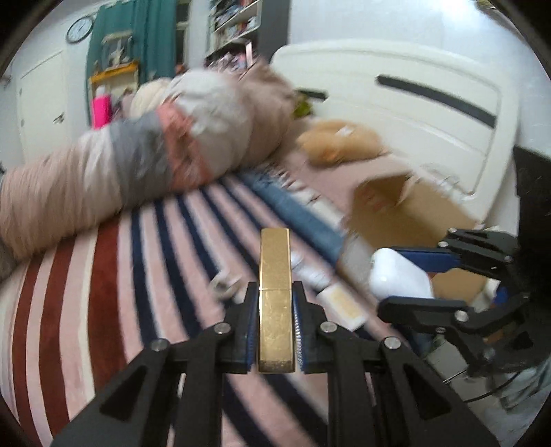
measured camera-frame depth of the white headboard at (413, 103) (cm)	55.9
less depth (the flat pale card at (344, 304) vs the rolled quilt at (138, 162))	flat pale card
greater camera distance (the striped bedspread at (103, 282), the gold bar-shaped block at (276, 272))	striped bedspread
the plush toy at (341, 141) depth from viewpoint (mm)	550
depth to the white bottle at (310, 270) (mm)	349
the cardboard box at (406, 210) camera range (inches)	13.3
